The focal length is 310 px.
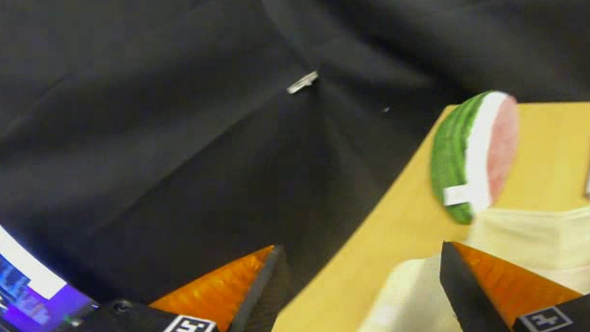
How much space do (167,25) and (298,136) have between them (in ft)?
1.79

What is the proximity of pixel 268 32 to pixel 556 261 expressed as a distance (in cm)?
94.7

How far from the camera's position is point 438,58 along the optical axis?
27.97 inches

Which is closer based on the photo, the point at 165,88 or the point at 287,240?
the point at 165,88

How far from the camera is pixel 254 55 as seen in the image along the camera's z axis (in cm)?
86.6

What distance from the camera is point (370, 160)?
3.573 ft

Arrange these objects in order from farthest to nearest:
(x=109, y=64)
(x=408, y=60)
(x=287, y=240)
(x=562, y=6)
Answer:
1. (x=287, y=240)
2. (x=408, y=60)
3. (x=109, y=64)
4. (x=562, y=6)

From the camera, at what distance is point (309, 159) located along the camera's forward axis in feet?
3.27

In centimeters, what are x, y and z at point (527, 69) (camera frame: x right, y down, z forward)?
(54.8, -25.4, 56.8)

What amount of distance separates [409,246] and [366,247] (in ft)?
0.32

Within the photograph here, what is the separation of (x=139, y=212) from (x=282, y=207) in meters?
0.42

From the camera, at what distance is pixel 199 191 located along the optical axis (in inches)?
32.56

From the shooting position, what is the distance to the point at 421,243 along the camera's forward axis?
524 mm

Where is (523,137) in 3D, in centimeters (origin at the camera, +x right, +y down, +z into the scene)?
(48.1, -5.5, 54.0)

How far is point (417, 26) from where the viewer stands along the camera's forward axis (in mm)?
675

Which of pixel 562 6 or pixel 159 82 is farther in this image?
pixel 159 82

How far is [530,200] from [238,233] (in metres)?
0.74

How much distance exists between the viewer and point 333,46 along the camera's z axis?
882mm

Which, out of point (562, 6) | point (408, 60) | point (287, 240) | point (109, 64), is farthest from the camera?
point (287, 240)

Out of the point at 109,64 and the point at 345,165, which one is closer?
the point at 109,64

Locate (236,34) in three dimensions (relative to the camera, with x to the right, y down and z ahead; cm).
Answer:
(-18.6, -42.3, 82.5)

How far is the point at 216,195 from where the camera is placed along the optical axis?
0.85m

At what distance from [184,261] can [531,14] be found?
3.666 ft
